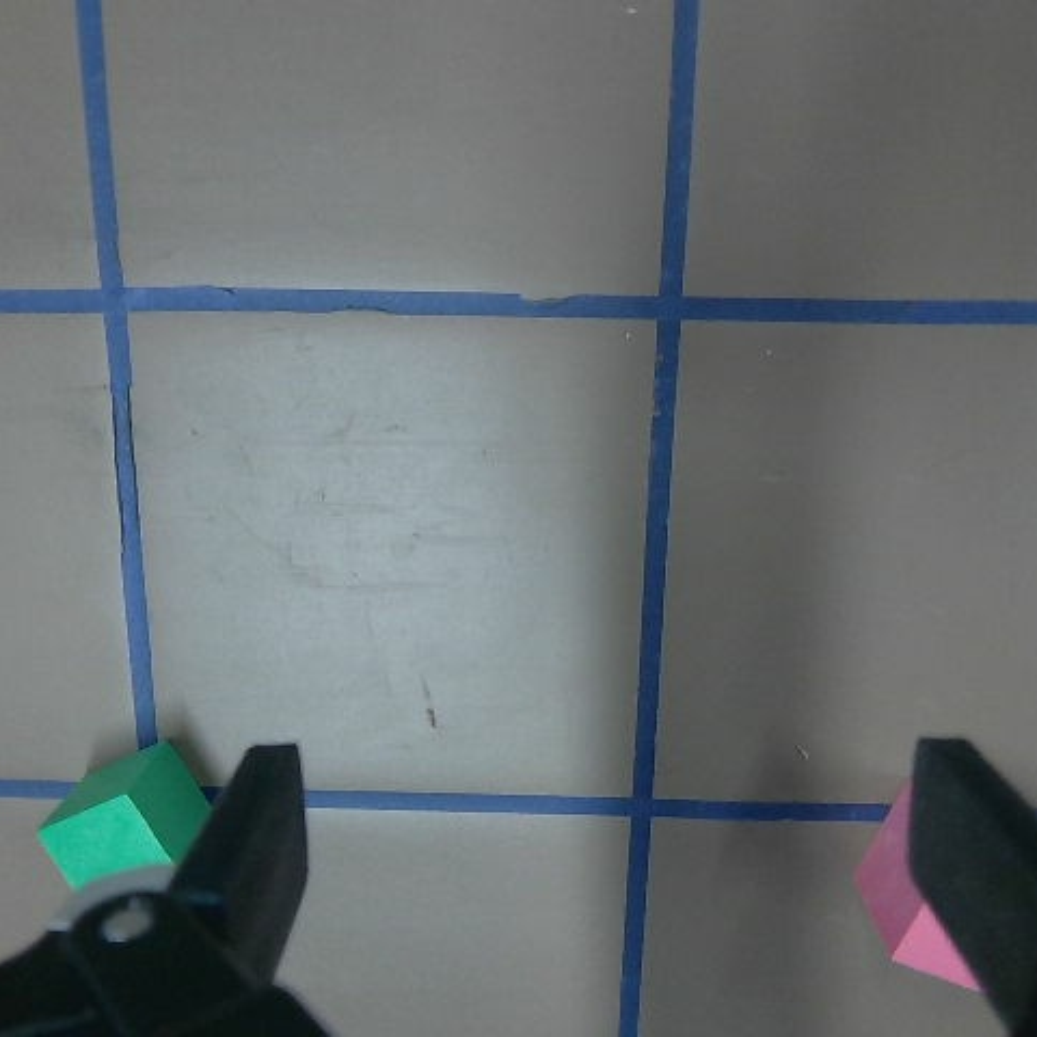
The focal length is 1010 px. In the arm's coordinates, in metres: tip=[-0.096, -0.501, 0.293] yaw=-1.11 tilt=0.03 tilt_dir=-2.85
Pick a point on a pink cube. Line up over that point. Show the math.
Pink cube: at (917, 940)
Spot straight below the gripper: (578, 448)
Offset right in the image ≈ 0.145 m
Offset up in the image ≈ -0.212 m
Image right, in the arm's axes = (cos(yaw), sin(yaw)) = (cos(-1.11), sin(-1.11)) = (0.445, -0.896)
Image up, in the arm's axes = (-sin(yaw), cos(yaw)) = (0.896, 0.445)
Move = offset right · image right + offset up · image up = 0.145 · (0.445, -0.896) + (-0.212) · (0.896, 0.445) = (-0.125, -0.224) m
Target = tip + move = (-0.096, -0.501) + (-0.125, -0.224) = (-0.221, -0.725) m
Distance to move = √((-0.125)² + (-0.224)²) = 0.257 m
Lined up to begin with (within 0.02 m)? 0.257 ≥ 0.02, so no
